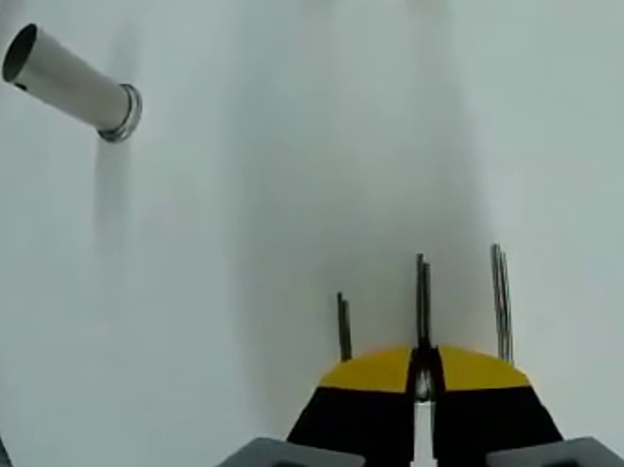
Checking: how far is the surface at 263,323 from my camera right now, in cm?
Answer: 13.4 cm.
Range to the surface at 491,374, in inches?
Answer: 3.3 in.
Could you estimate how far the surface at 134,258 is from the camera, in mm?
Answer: 145 mm.
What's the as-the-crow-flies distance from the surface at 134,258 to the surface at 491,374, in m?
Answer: 0.132 m.
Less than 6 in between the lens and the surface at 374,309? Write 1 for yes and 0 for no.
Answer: 1
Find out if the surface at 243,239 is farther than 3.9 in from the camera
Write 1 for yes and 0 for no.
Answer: 1
